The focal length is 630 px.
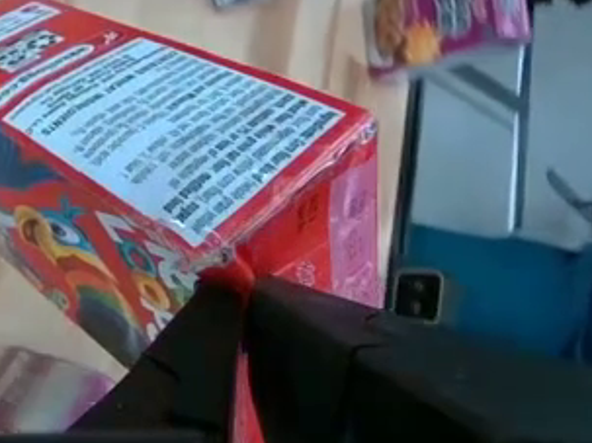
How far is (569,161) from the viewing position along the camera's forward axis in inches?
101.63

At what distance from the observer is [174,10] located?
443 mm

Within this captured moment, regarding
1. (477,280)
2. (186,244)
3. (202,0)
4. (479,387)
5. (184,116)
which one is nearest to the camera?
(479,387)

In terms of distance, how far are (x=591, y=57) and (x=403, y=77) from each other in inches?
99.54

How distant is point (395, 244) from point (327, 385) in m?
0.520

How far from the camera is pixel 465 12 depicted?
1.773ft

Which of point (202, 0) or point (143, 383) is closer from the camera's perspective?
point (143, 383)

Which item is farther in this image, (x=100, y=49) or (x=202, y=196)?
(x=100, y=49)

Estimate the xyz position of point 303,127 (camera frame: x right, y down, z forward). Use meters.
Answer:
(0.001, -0.018, 0.121)

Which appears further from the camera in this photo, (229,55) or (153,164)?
(229,55)

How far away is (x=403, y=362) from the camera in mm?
66

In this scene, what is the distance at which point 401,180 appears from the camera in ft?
1.966

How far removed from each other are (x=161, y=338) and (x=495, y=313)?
81.2cm

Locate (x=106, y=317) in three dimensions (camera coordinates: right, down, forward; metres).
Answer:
(-0.044, 0.022, 0.143)

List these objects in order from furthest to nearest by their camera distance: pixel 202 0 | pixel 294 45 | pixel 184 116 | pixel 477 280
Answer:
pixel 477 280
pixel 294 45
pixel 202 0
pixel 184 116

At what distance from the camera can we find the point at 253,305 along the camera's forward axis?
9.5cm

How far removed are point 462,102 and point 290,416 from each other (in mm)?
2273

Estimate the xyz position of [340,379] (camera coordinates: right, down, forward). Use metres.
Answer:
(0.004, 0.017, 0.069)

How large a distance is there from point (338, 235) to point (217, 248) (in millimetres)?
32

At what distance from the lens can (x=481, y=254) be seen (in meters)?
0.873

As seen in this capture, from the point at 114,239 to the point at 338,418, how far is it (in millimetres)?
66

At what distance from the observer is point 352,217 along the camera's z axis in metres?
0.128

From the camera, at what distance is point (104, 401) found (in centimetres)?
6.2
